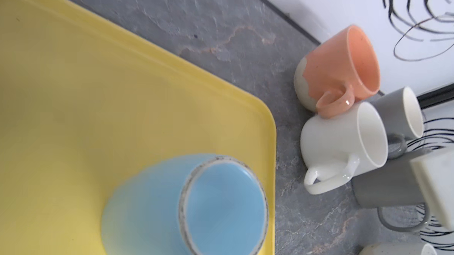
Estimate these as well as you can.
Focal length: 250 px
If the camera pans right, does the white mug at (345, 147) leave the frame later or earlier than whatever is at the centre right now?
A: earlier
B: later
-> B
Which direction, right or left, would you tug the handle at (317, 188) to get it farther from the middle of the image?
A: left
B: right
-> B
